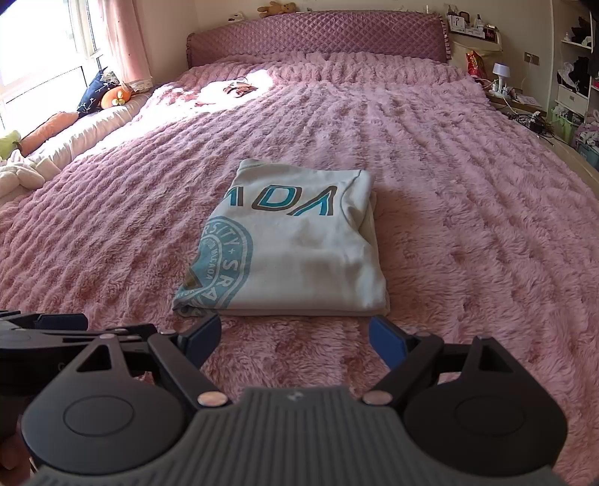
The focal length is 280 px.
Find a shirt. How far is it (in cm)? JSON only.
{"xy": [295, 246], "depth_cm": 32.3}
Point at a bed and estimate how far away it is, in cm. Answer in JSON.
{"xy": [467, 209], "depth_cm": 37.7}
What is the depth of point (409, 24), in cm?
134.7
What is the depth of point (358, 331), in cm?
27.2
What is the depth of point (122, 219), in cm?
48.4
